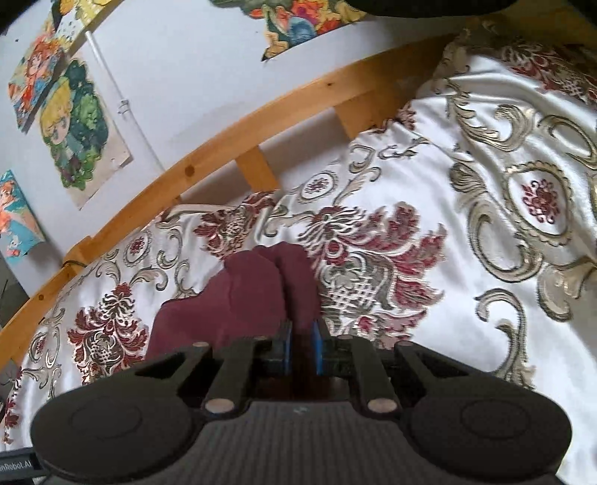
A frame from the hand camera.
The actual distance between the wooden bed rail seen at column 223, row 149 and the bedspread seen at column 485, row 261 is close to 0.415 m.
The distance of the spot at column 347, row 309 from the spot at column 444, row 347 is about 0.080 m.
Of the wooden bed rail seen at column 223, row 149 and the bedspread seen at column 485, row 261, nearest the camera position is the bedspread.
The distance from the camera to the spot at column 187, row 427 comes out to 0.047 m.
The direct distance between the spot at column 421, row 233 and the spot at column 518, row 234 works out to 0.080 m.
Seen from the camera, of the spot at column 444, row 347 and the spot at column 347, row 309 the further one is the spot at column 347, row 309.
